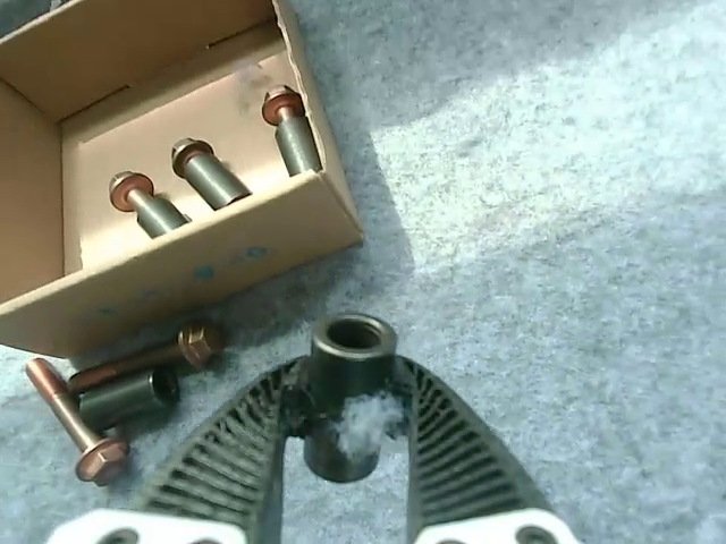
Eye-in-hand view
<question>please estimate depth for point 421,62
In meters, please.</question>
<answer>About 0.240 m.</answer>
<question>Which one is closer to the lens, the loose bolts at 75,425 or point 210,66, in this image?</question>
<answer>The loose bolts at 75,425.</answer>
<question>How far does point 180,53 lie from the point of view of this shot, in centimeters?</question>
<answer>About 27.4 cm.</answer>
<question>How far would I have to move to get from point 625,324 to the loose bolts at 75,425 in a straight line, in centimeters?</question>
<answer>About 21.6 cm.</answer>
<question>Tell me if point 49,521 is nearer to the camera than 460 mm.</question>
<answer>Yes.</answer>
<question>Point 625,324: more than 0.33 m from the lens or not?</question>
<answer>No.</answer>
